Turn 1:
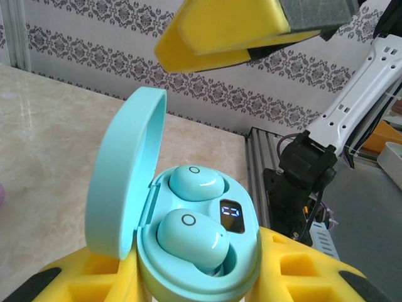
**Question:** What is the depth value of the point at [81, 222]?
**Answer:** about 35.0 cm

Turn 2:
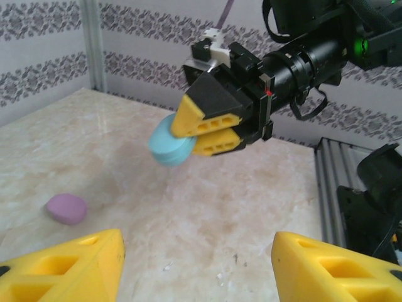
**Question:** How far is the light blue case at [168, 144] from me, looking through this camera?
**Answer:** about 23.5 cm

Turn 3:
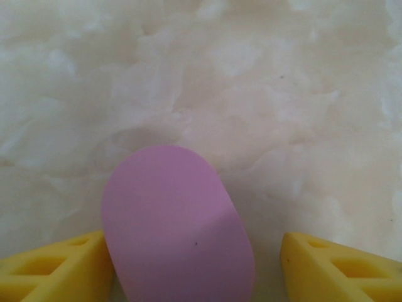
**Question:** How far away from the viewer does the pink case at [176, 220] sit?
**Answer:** about 7.4 cm

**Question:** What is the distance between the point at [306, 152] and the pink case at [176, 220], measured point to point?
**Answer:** about 6.6 cm

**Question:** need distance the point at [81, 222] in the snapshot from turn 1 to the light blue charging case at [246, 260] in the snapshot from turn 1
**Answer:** about 33.9 cm

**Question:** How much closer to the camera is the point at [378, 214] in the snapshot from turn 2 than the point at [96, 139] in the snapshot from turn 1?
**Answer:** 13.2 cm

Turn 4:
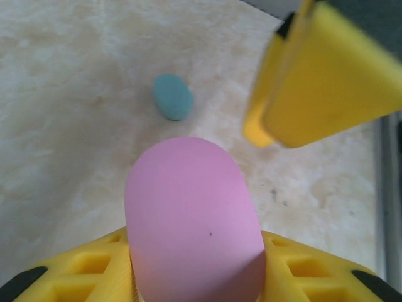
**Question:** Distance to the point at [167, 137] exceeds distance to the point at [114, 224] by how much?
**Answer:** about 6.3 cm

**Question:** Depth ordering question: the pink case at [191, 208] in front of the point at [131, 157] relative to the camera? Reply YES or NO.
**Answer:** YES

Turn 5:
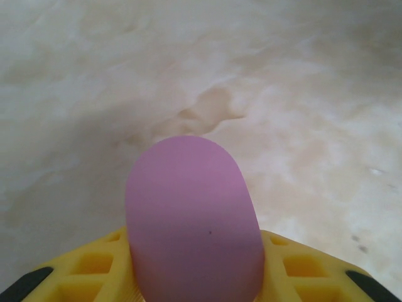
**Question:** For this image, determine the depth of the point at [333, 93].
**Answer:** about 18.6 cm

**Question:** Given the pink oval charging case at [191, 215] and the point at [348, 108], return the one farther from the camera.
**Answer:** the point at [348, 108]

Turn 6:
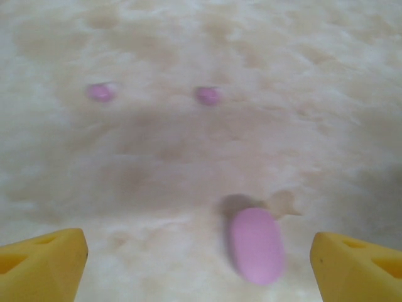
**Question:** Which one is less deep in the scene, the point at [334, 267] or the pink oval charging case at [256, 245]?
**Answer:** the point at [334, 267]

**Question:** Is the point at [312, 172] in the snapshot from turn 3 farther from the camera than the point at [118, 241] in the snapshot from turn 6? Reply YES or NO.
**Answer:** NO

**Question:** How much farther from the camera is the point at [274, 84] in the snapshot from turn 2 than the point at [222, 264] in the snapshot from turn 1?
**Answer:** 16.1 cm

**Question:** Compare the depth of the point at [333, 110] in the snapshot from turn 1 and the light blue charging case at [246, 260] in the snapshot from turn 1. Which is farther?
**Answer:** the point at [333, 110] in the snapshot from turn 1

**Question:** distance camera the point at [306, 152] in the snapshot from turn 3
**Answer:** about 10.7 cm

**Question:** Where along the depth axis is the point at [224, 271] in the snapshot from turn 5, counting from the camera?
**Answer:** about 7.0 cm

